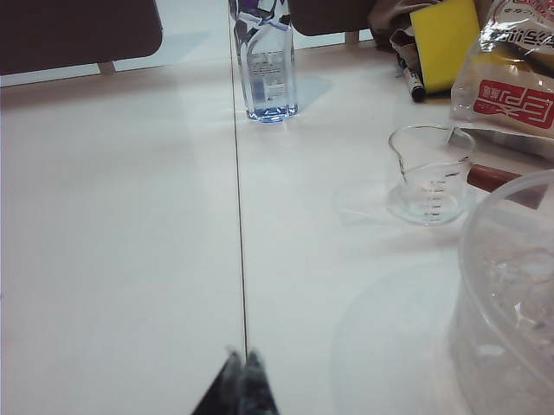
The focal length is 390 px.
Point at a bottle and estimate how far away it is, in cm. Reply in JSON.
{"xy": [262, 29], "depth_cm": 39.4}
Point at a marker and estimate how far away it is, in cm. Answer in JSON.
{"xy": [414, 84], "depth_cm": 46.7}
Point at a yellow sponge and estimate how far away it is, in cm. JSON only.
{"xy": [445, 26], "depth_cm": 44.9}
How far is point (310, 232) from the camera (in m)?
0.300
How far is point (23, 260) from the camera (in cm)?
30.3
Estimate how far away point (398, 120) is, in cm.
43.0
